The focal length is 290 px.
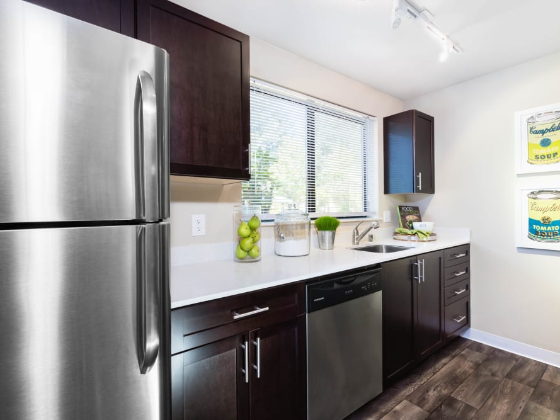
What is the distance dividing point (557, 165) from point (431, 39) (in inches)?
53.6

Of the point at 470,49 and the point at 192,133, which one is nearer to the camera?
the point at 192,133

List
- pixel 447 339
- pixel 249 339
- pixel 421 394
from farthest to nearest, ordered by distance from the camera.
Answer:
pixel 447 339 → pixel 421 394 → pixel 249 339

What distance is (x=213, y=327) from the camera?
114cm

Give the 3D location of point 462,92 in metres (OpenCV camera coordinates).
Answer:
(1.74, -1.12, 2.68)

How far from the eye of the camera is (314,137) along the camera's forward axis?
246 cm

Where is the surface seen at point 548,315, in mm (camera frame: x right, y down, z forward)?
(2121, 834, 2190)

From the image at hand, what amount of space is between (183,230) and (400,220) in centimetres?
220

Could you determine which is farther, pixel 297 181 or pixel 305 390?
pixel 297 181

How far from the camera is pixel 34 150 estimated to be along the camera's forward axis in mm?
633

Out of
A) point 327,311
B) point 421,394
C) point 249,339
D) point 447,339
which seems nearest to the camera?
point 249,339

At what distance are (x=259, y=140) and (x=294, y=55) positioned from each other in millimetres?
738

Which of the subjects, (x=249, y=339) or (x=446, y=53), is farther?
(x=446, y=53)

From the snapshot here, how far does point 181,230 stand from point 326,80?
171cm

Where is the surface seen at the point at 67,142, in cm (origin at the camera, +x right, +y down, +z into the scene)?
(-47, -15, 67)

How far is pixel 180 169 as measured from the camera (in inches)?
52.8

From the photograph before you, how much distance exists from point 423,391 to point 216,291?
1650 mm

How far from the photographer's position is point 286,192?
227 centimetres

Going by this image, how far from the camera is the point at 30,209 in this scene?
630 millimetres

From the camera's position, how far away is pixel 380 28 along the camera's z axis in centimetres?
185

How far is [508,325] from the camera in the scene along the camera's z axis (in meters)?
2.41

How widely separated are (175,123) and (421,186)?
2.35 m

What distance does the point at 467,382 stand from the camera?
1959 millimetres
